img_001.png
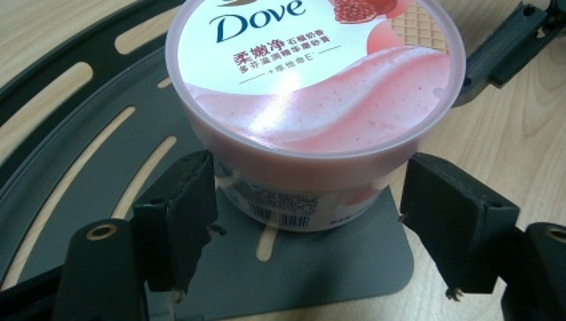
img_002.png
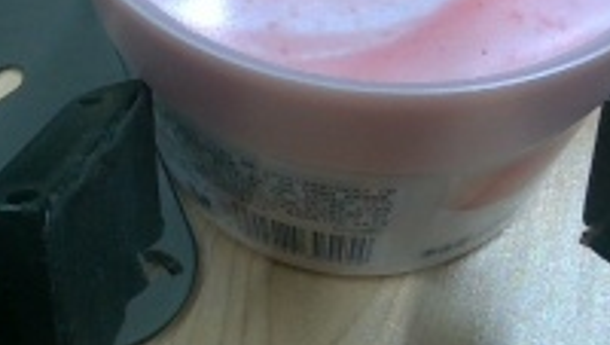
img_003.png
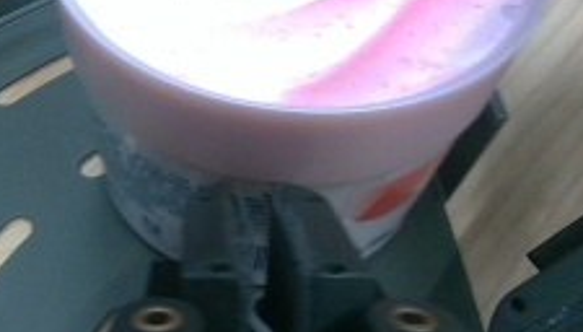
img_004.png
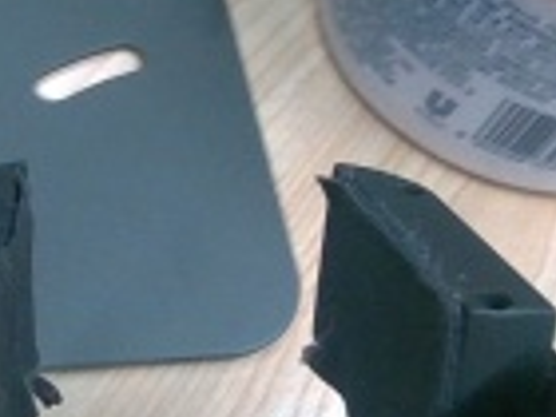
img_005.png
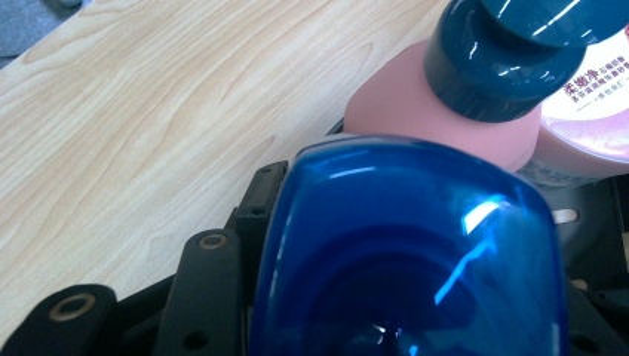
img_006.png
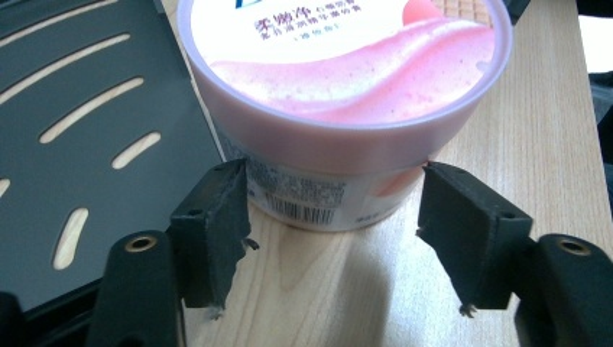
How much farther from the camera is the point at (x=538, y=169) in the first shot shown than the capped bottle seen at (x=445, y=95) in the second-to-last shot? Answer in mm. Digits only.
63

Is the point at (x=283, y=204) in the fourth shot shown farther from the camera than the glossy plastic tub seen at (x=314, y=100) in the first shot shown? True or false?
true

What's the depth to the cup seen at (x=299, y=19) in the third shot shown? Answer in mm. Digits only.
101

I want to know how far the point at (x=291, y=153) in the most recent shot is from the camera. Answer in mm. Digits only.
75

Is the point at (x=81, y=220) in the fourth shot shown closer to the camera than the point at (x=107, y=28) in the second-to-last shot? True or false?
true

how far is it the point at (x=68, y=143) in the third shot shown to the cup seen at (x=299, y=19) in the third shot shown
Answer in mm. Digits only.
95

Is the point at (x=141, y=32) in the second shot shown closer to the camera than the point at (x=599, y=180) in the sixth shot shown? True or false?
true

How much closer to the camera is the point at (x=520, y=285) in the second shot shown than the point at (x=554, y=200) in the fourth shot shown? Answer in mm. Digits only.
69

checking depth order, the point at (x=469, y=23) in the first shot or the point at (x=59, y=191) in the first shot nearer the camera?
point at (x=59, y=191) in the first shot

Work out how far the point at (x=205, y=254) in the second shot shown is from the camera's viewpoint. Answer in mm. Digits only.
139

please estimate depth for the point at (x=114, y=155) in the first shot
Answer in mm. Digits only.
173

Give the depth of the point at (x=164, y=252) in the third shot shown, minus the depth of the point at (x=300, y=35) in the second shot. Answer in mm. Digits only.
79

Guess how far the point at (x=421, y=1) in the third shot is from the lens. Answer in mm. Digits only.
106

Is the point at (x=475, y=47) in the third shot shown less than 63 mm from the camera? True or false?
false

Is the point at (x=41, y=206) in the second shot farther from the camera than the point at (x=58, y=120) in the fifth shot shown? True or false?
false

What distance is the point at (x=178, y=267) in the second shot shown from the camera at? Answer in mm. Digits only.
137

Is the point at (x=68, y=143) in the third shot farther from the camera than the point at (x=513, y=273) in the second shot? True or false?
true

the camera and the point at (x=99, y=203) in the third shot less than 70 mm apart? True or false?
false

